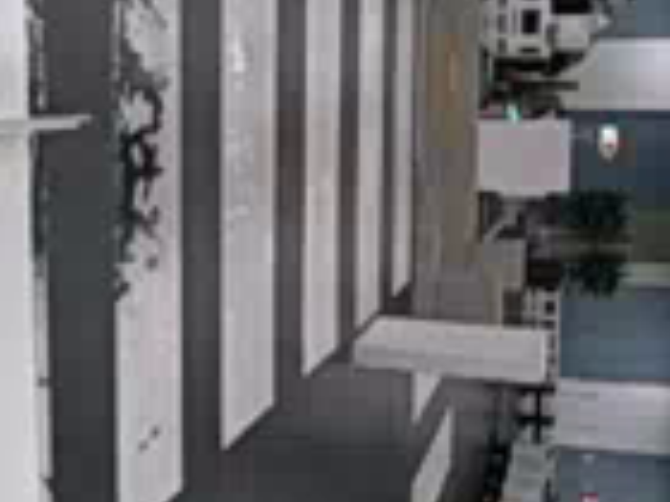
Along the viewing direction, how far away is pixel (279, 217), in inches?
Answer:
148.1 inches
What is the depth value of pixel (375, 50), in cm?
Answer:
529.2 centimeters
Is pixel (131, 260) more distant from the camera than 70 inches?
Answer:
yes
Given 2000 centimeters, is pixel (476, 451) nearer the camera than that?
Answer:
yes
